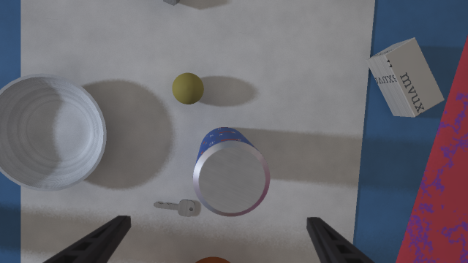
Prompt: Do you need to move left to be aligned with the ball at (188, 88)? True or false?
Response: True

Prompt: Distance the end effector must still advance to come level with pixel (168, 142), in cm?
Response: 18.8 cm

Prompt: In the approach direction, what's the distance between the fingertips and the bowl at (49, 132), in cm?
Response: 17.5 cm

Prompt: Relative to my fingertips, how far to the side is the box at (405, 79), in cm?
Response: Right: 17.4 cm

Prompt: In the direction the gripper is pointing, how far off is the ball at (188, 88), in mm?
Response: 165 mm

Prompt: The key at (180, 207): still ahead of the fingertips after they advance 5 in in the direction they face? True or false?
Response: True

